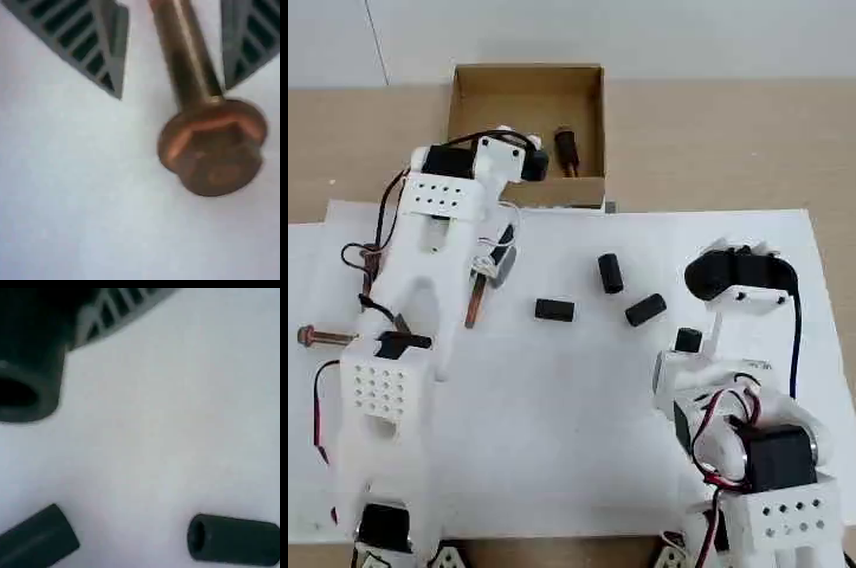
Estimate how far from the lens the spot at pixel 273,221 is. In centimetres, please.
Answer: around 17.4 centimeters
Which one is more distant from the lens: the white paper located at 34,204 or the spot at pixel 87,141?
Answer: the white paper located at 34,204
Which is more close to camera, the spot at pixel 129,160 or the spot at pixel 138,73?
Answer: the spot at pixel 138,73
